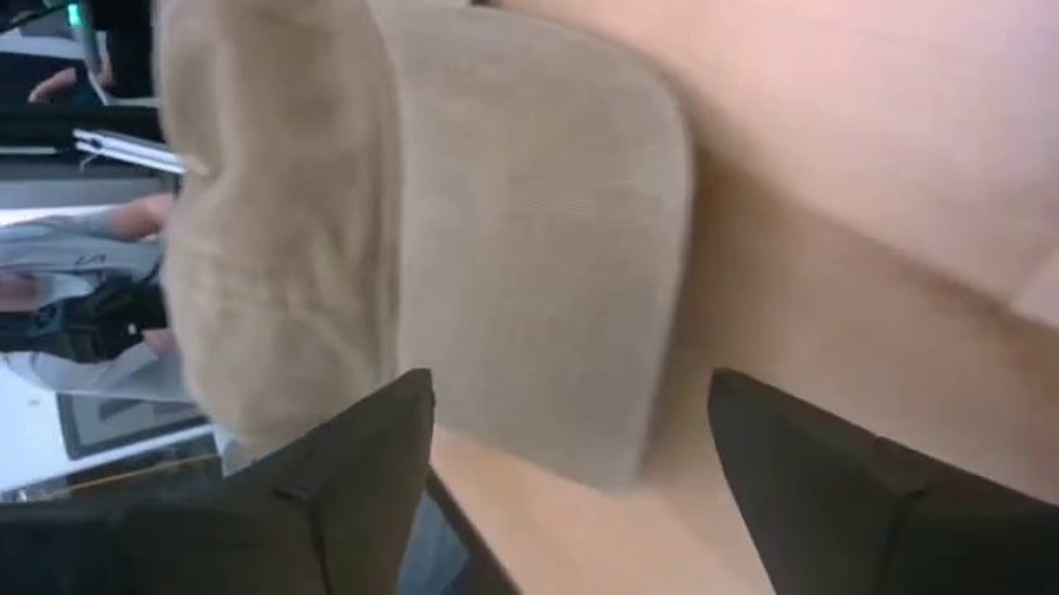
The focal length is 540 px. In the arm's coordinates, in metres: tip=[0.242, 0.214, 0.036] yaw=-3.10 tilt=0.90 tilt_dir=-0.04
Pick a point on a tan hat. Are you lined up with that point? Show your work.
Tan hat: at (432, 215)
Going straight down, the gripper lands at: (663, 359)
Error right in the picture ≈ -0.054 m
Error up in the picture ≈ 0.029 m
Picture right, in the arm's axes = (cos(yaw), sin(yaw)) = (cos(-3.10), sin(-3.10)) = (-0.999, -0.042)
Picture up, in the arm's axes = (-sin(yaw), cos(yaw)) = (0.042, -0.999)
Move = error right · picture right + error up · picture up = -0.054 · (-0.999, -0.042) + 0.029 · (0.042, -0.999) = (0.055, -0.027) m
Target = tip + move = (0.242, 0.214) + (0.055, -0.027) = (0.297, 0.187) m
Distance to move = √(0.055² + (-0.027)²) = 0.061 m
Lined up (within 0.02 m)? 0.061 ≥ 0.02, so no
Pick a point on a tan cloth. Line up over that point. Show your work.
Tan cloth: at (303, 220)
Going straight down, the gripper lands at: (663, 359)
Error right in the picture ≈ -0.078 m
Error up in the picture ≈ 0.028 m
Picture right, in the arm's axes = (cos(yaw), sin(yaw)) = (cos(-3.10), sin(-3.10)) = (-0.999, -0.042)
Picture up, in the arm's axes = (-sin(yaw), cos(yaw)) = (0.042, -0.999)
Move = error right · picture right + error up · picture up = -0.078 · (-0.999, -0.042) + 0.028 · (0.042, -0.999) = (0.079, -0.025) m
Target = tip + move = (0.242, 0.214) + (0.079, -0.025) = (0.321, 0.189) m
Distance to move = √(0.079² + (-0.025)²) = 0.083 m
Lined up before moving (within 0.02 m)? 0.083 ≥ 0.02, so no
